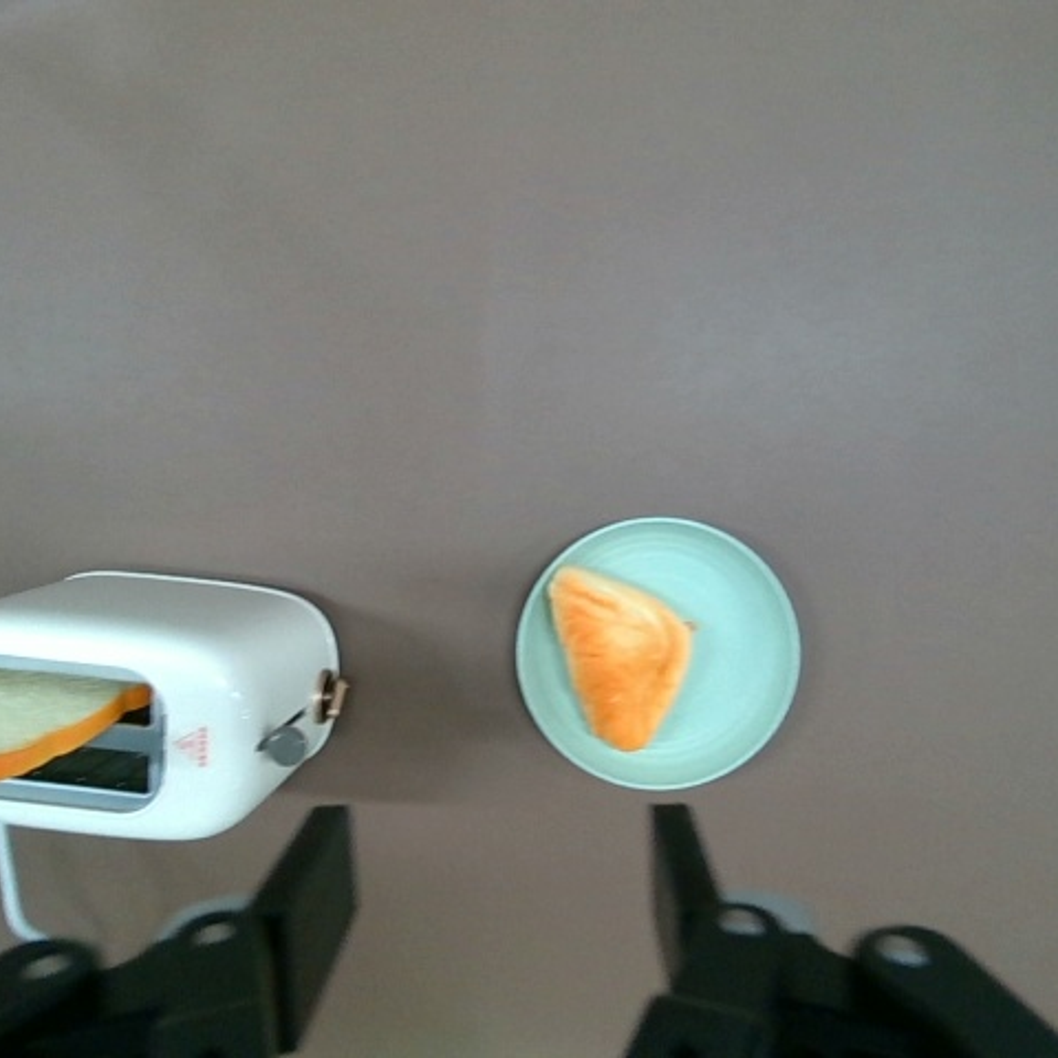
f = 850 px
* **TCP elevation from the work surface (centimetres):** 47.5
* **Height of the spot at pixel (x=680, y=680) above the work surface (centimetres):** 2.2
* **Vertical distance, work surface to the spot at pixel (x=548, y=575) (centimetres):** 2.1
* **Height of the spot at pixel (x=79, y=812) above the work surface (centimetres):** 16.1
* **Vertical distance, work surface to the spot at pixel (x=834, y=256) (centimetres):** 0.0
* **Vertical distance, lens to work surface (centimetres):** 62.3
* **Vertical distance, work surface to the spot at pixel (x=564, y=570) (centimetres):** 2.6
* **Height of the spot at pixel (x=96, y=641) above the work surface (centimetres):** 15.8
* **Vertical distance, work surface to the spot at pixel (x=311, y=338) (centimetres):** 0.0
